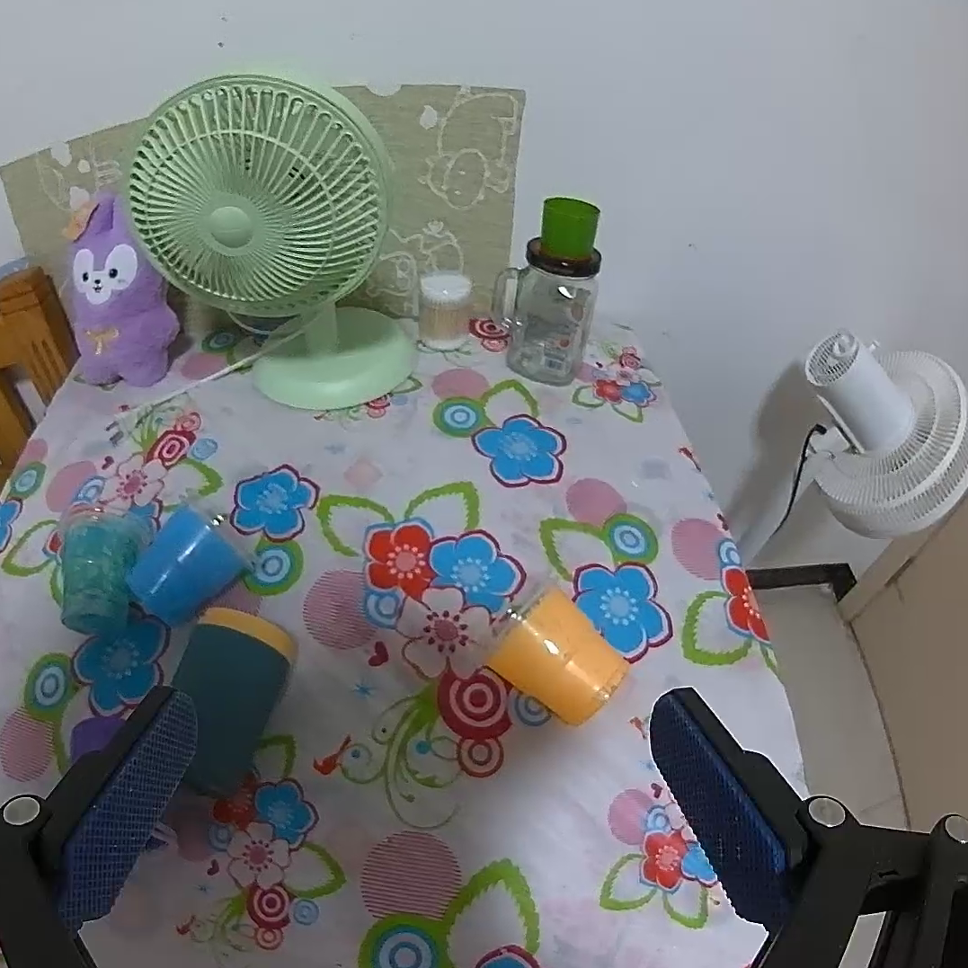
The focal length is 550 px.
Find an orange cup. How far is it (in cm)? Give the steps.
Pixel: (557, 658)
Edges: (518, 691), (589, 621)
Size in pixels = √((589 − 518)² + (691 − 621)²) = 100 px
Real size ≈ 6.0 cm
Distance = focal length × real size ÷ size in pixels = 550 × 6.0 ÷ 100 = 33.0 cm
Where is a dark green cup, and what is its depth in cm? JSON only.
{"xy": [234, 685], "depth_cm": 30.0}
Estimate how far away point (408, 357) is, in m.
0.561
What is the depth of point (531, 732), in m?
0.333
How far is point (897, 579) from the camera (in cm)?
97.7
